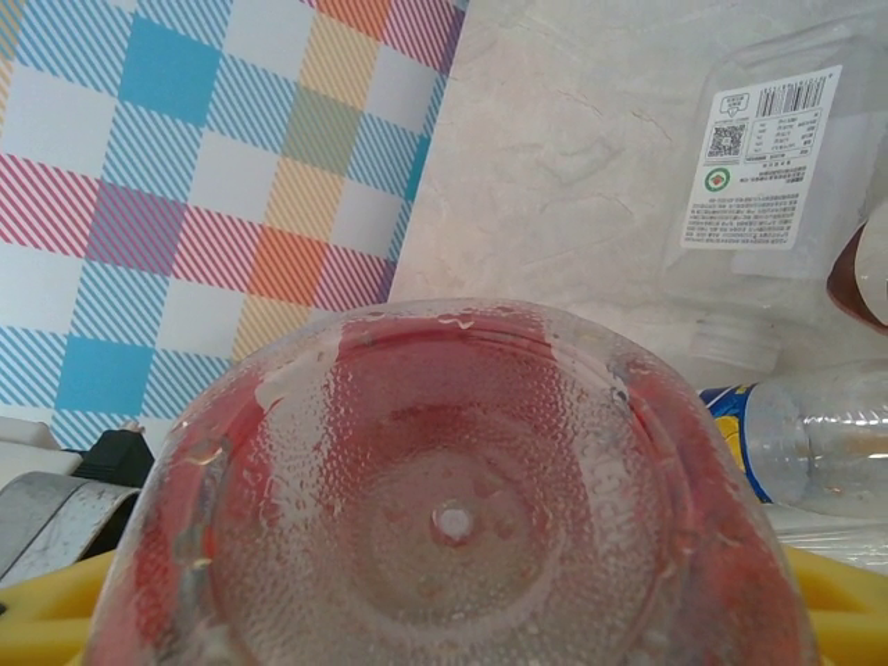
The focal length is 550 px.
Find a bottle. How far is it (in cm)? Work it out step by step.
Pixel: (806, 433)
Opposite edges: (794, 375), (794, 505)
Apparent size = 505 - 375 = 130 px
Actual size ≈ 5.7 cm
Distance from the camera = focal length * actual size / apparent size = 550 * 5.7 / 130 = 24.1 cm
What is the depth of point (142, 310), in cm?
62.2
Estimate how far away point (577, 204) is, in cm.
44.0
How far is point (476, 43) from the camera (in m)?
0.62
